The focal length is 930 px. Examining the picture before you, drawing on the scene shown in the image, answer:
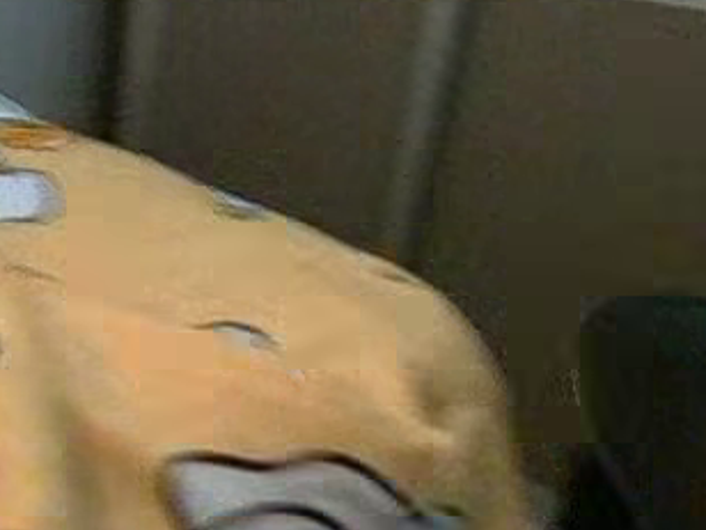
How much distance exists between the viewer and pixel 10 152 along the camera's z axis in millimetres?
802

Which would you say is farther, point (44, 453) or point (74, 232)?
point (74, 232)

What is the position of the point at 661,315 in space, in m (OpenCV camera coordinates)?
(0.029, 0.005, 0.096)

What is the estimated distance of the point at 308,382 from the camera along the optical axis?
487 mm

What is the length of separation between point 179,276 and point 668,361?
547mm

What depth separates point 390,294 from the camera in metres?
0.67

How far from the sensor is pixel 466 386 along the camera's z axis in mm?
617

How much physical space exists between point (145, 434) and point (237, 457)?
0.146 feet

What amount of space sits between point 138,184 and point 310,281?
0.21 m

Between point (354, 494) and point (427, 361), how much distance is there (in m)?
0.15

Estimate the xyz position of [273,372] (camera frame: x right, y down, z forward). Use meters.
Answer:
(-0.042, 0.056, 0.481)

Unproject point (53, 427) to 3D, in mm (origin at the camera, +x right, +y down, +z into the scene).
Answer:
(-125, 68, 378)

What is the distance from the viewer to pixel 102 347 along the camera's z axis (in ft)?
1.52

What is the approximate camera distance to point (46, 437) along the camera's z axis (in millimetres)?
370

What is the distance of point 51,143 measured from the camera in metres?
0.85

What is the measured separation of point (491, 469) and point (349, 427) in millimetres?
171

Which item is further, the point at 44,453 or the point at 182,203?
the point at 182,203

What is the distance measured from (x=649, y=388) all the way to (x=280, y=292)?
538 millimetres

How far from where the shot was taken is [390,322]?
62.1 centimetres

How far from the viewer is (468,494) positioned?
53.6 cm
